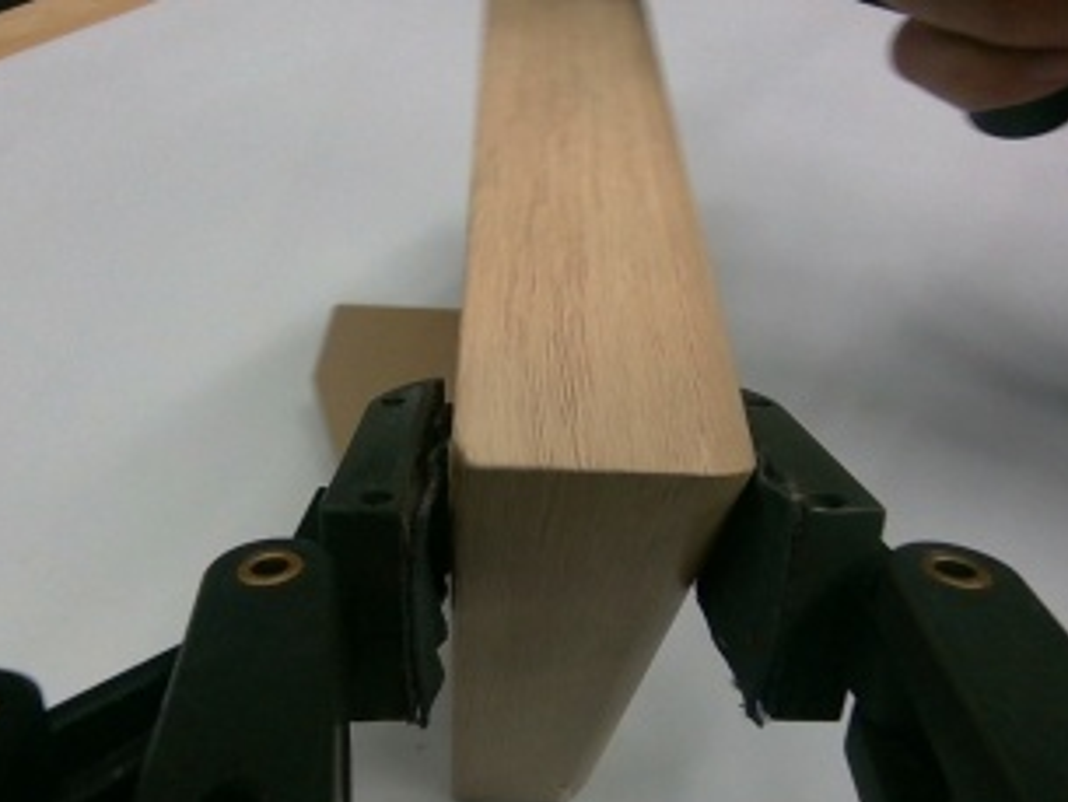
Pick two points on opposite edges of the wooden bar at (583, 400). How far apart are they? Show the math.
Real size: about 2.5 cm
Opposite edges: (456, 400), (737, 400)
Size in pixels = 737 - 456 = 281 px
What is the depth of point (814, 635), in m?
0.065
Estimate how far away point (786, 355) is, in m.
0.243
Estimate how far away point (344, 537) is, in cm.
6.5
